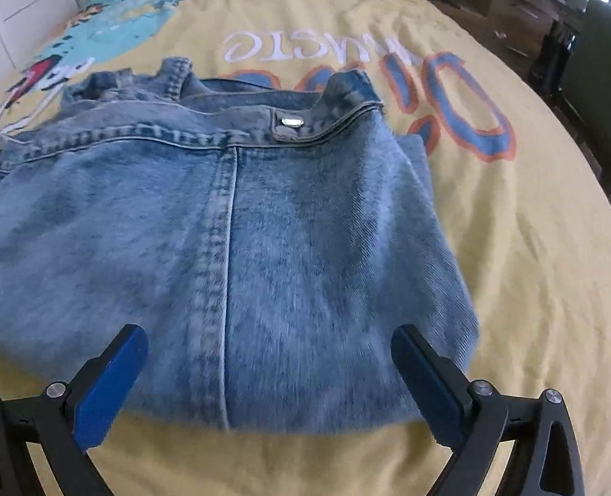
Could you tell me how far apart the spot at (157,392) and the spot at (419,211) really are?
That's roughly 17.4 centimeters.
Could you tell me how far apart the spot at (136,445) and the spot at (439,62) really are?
That's roughly 50.6 centimeters.
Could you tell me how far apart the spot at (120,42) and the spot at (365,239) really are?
That's roughly 56.6 centimeters.
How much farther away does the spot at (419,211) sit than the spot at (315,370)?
The gap is 3.7 centimeters.
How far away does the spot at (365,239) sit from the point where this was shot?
Depth: 16.4 centimeters.
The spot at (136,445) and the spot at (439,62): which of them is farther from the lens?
The spot at (439,62) lies farther out.
